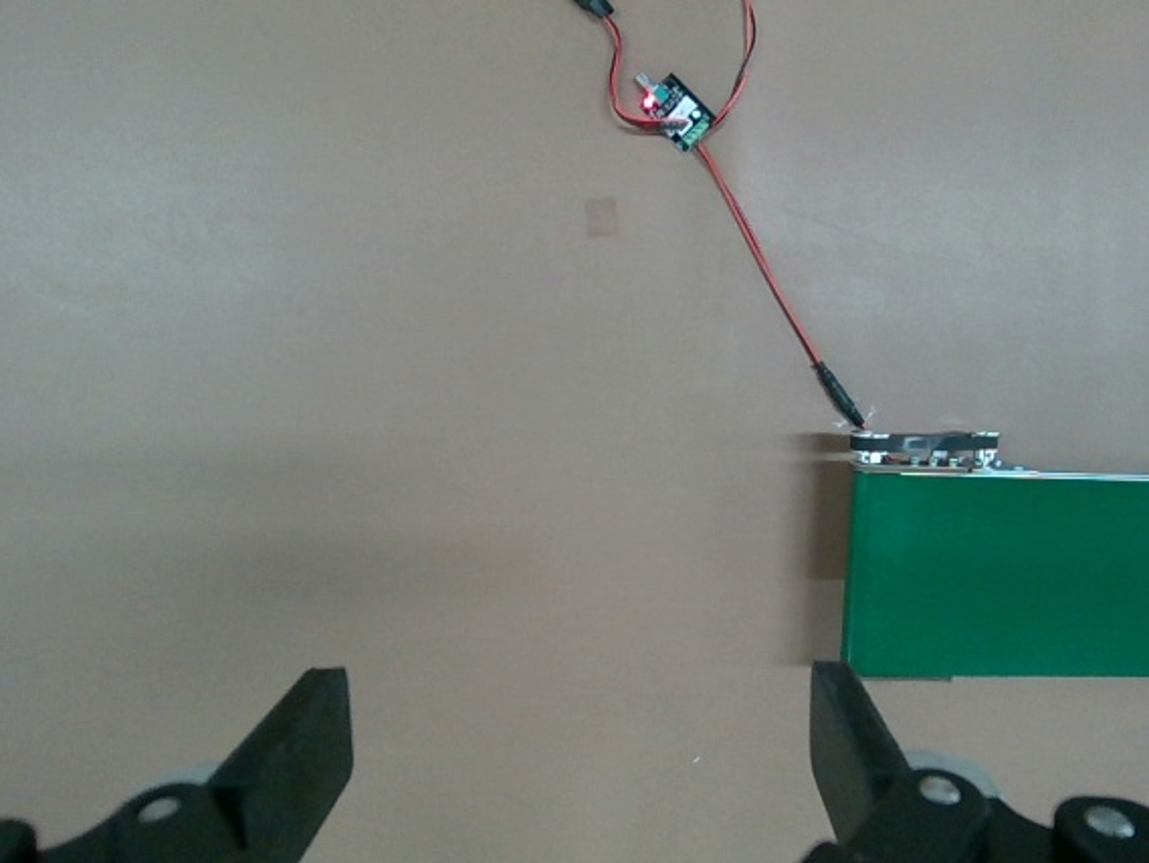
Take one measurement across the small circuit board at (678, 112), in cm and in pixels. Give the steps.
Real size ≈ 6.5 cm
Edges: (640, 74), (701, 136)
Size in the image = √((701 − 640)² + (136 − 74)²) = 87 px
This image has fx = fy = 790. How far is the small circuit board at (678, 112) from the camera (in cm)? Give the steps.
Depth = focal length × real size ÷ size in the image = 790 × 6.5 ÷ 87 = 59.0 cm
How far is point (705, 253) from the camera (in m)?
0.60
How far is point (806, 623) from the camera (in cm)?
63.0
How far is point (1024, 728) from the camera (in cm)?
65.0
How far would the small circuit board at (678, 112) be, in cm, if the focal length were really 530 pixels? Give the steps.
Depth = focal length × real size ÷ size in the image = 530 × 6.5 ÷ 87 = 39.6 cm
